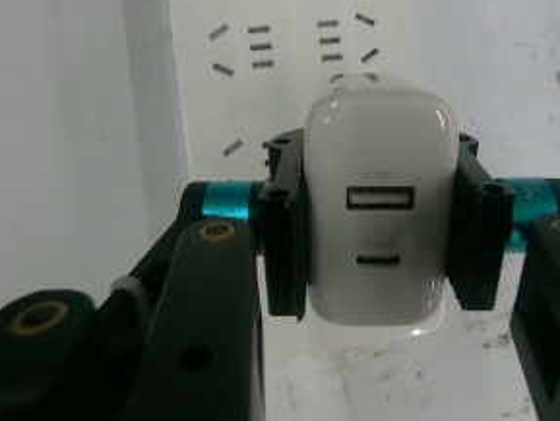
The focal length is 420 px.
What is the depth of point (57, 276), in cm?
17.1
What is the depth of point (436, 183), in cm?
9.2
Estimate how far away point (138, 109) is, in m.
0.18
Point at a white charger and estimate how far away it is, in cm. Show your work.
Pixel: (380, 214)
Edges: (381, 88), (381, 324)
Span in the image = 324 - 88 = 236 px
Real span ~ 5.5 cm
Depth = focal length * real span / span in the image = 420 * 5.5 / 236 = 9.8 cm
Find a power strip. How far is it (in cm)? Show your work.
Pixel: (217, 101)
Edges: (179, 71), (407, 46)
Span in the image = sqrt((407 - 179)**2 + (71 - 46)**2) = 229 px
Real span ~ 8.4 cm
Depth = focal length * real span / span in the image = 420 * 8.4 / 229 = 15.4 cm
